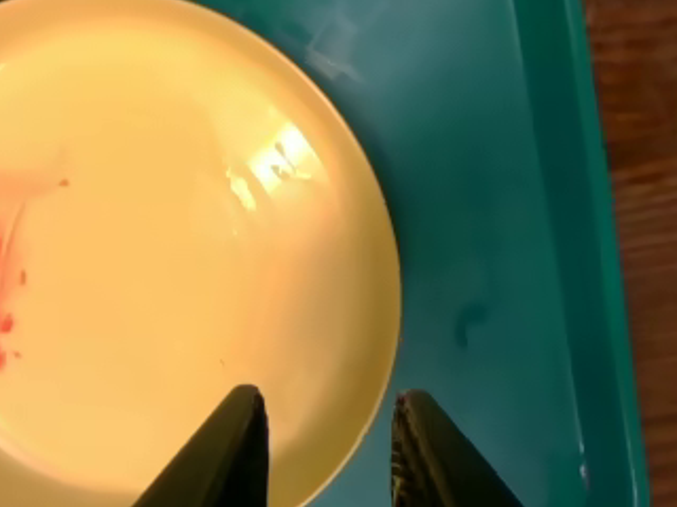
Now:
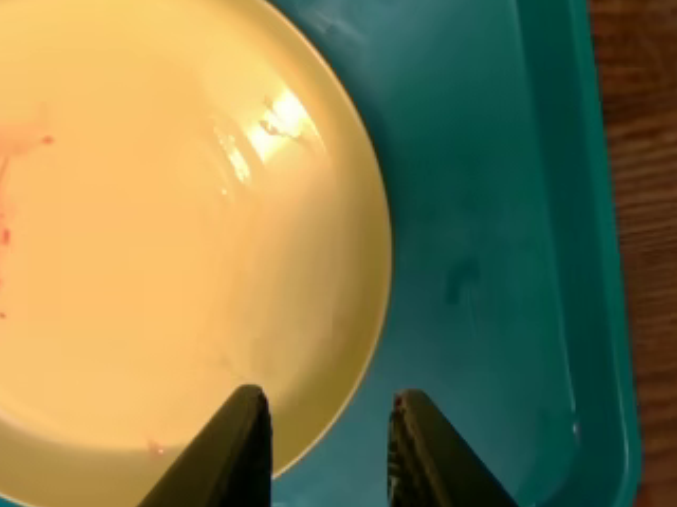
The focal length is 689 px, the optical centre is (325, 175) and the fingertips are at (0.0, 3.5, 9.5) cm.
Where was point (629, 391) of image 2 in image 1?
[636, 427]
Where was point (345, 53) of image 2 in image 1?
[353, 99]
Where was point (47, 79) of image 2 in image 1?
[65, 124]
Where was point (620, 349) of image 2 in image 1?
[627, 390]
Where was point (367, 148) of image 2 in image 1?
[375, 191]
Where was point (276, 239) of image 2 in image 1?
[285, 280]
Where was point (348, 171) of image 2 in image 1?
[357, 213]
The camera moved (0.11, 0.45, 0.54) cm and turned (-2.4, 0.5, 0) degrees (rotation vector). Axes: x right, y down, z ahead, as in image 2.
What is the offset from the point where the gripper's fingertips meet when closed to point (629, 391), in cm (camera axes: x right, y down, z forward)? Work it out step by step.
In image 1: (636, 427)
Lens distortion: small, but the shift is too small to rely on once the turn is undone
Depth by eye ≈ 20.6 cm
Right of the camera ≈ 9.2 cm
Down from the camera ≈ 6.6 cm
Offset = (right, down, depth) - fingertips = (9.2, 6.6, 20.6) - (0.0, 3.5, 9.5) = (9.2, 3.1, 11.1) cm
Between the fingers? no
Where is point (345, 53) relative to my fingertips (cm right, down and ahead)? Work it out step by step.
In image 1: (353, 99)
Lens distortion: small
Corrected for the turn = (353, 99) rotated by (2.4, -0.5, 0) degrees = (347, 70)
Shift in y = 70 - 53 = 17 px
Pixels from centre = 70 - 175 = -105 px
Depth = (focal length · move down - pixels from centre · move ahead) / shift = (689 · 0.45 - (-105) · 0.54) / 17 = (310.05 - (-56.7)) / 17 = 366.75 / 17 = 21.6 cm
Right of the camera = (x - centre x) · depth / focal length = (345 - 325) · 21.6 / 689 = 0.6 cm
Down from the camera = (y - centre y) · depth / focal length = (53 - 175) · 21.6 / 689 = -3.8 cm
Offset = (right, down, depth) - fingertips = (0.6, -3.8, 21.6) - (0.0, 3.5, 9.5) = (0.6, -7.3, 12.1) cm
Between the fingers? no
